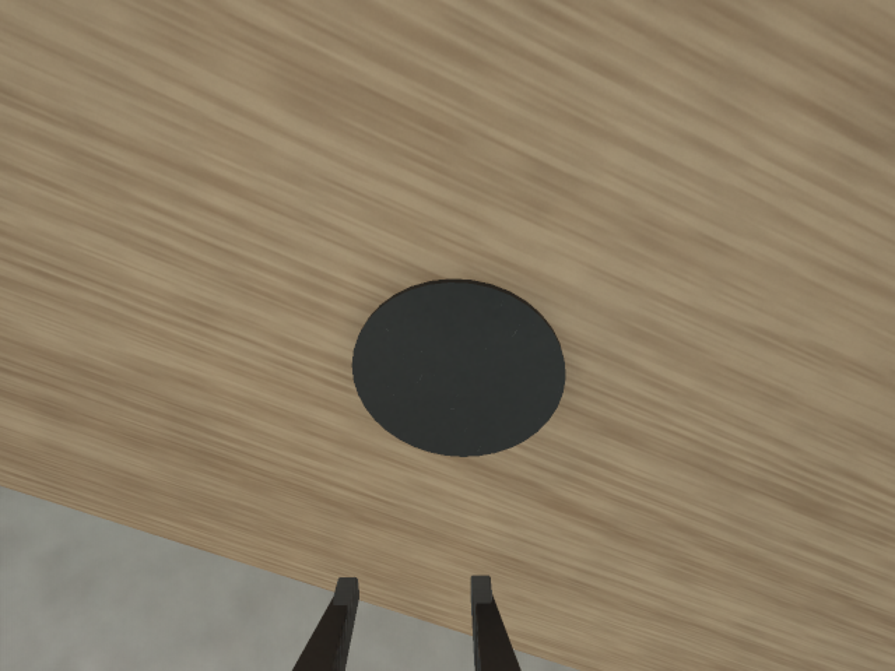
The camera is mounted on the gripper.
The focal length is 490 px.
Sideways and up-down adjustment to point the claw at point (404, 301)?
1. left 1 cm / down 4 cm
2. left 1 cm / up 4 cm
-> 2
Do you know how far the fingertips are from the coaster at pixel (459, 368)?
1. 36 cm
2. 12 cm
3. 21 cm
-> 2
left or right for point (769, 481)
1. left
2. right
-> 2
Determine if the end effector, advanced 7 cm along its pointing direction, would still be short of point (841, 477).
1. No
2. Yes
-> 2
